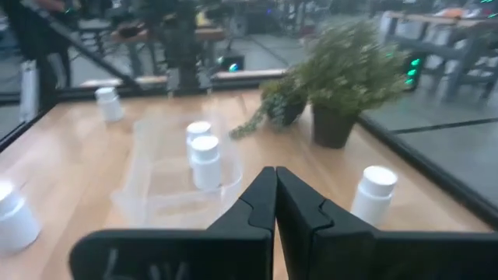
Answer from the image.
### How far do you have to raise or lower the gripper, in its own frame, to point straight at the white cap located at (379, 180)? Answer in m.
down by 0.087 metres

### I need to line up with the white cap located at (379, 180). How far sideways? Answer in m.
right by 0.139 metres

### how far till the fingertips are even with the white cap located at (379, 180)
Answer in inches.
6.0 inches

